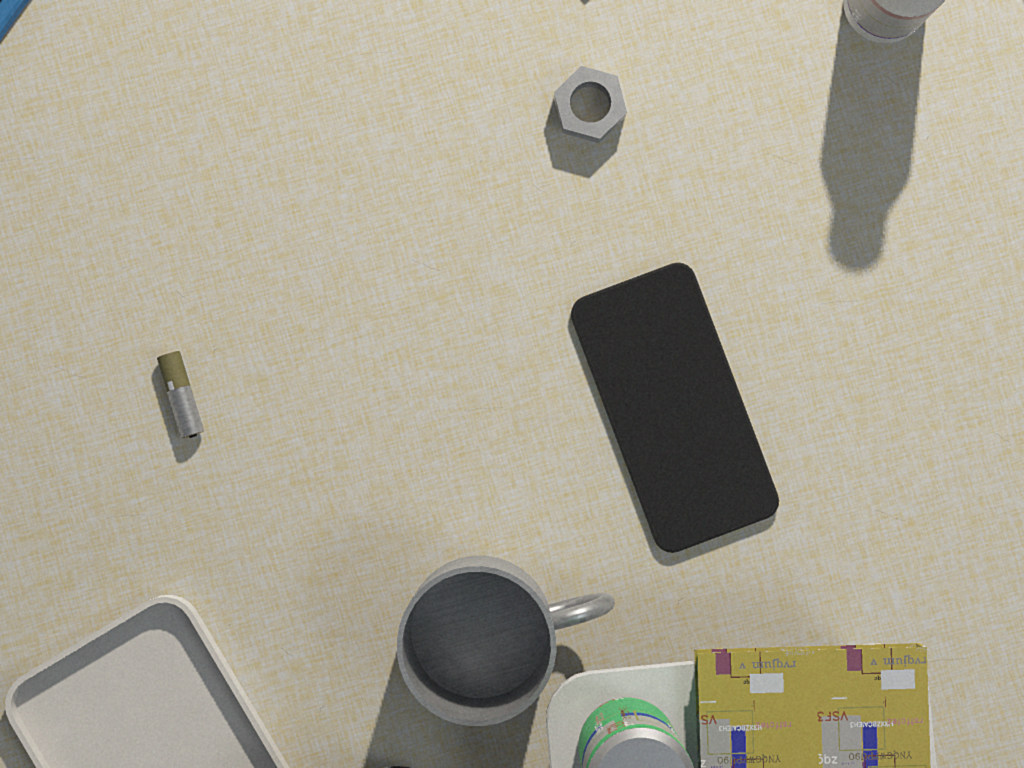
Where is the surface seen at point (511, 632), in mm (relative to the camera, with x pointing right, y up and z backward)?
(0, -147, -1286)

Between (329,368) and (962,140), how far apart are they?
1.313 feet

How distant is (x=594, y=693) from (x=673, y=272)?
26.1 cm

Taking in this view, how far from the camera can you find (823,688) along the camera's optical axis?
3.801 ft

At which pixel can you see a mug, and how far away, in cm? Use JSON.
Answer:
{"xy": [484, 639], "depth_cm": 128.6}

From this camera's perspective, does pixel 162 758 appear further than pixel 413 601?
Yes

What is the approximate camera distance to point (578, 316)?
128.6 centimetres

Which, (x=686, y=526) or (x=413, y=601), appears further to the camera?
(x=686, y=526)

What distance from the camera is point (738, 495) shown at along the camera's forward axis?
1284mm

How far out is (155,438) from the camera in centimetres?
129.3

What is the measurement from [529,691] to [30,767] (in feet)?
1.01

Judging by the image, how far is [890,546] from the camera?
4.236ft

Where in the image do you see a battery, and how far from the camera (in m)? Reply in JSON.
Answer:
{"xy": [180, 394], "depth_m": 1.279}

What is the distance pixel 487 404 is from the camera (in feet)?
4.24

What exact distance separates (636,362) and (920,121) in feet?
0.73

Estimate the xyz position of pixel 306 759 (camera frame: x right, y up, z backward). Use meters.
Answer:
(-0.121, -0.222, -1.288)

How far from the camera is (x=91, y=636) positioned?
1.27 metres

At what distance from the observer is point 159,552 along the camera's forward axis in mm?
1291

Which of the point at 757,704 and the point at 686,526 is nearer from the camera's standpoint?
the point at 757,704
